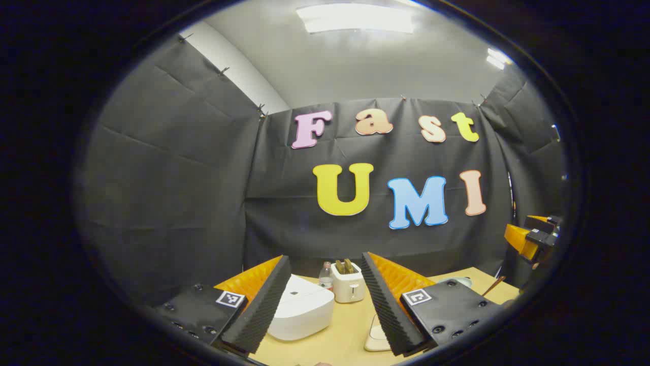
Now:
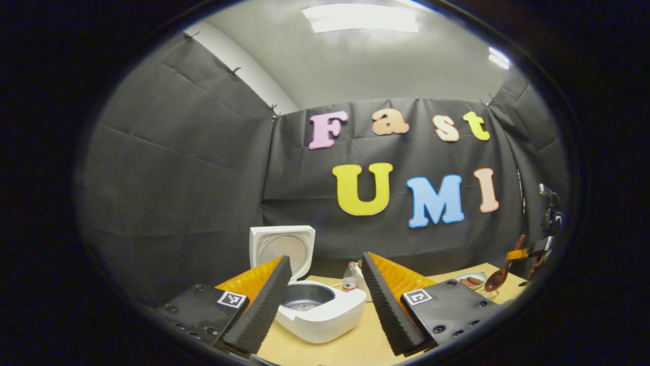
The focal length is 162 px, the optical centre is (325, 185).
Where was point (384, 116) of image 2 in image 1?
[368, 116]
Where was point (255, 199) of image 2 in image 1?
[238, 197]
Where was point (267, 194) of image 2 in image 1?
[250, 192]
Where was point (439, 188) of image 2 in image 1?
[421, 190]
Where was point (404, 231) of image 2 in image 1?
[384, 233]
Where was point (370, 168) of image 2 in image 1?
[351, 168]
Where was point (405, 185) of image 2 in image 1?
[386, 186]
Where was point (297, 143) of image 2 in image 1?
[281, 142]
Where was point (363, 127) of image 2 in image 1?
[346, 127]
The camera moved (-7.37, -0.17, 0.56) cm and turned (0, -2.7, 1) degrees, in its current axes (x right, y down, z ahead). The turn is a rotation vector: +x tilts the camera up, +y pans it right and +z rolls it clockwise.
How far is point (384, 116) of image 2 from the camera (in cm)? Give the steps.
Match in image 1: (368, 116)
Lens distortion: too large to triangulate
Depth ≈ 101.5 cm
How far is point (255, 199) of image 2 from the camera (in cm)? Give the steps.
Match in image 1: (238, 197)
Lens distortion: too large to triangulate
Depth ≈ 103.8 cm
